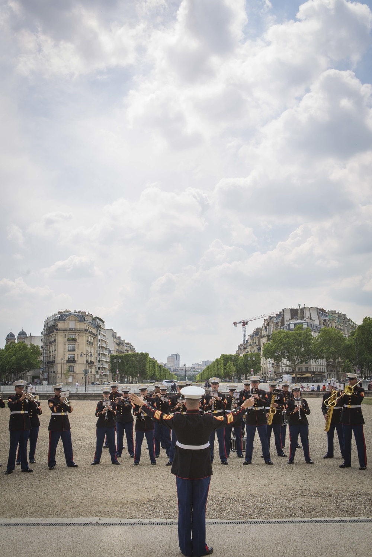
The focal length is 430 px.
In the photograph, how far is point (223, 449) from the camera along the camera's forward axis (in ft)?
41.7

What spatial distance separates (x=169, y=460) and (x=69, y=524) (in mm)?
6449

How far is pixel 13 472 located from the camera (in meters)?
11.6

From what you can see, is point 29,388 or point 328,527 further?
point 29,388

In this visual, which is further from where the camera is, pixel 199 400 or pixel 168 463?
pixel 168 463

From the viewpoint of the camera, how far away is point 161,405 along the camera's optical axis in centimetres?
1407

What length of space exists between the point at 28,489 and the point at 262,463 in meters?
6.46

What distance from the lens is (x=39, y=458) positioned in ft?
46.3

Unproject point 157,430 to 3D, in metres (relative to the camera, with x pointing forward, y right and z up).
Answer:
(15.06, -1.01, -5.36)

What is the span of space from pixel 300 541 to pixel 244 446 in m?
9.88

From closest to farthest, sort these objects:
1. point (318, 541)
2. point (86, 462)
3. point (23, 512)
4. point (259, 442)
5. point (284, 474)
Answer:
point (318, 541) < point (23, 512) < point (284, 474) < point (86, 462) < point (259, 442)

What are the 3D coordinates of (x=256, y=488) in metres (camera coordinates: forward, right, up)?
(9.35, 1.54, -4.59)

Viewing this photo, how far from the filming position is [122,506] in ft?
26.8

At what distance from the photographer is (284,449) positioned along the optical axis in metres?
15.6

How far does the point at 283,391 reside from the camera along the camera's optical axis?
1408cm

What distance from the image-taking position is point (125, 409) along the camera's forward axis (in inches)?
562

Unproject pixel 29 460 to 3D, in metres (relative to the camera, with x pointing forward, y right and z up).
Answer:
(13.41, -4.90, -5.69)

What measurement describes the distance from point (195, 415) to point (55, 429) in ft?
23.9

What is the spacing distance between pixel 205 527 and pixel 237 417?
1628mm

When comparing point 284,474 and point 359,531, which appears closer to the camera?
point 359,531

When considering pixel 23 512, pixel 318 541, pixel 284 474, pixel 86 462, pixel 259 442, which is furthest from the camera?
pixel 259 442

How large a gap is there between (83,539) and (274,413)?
895cm

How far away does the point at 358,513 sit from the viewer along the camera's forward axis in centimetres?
744
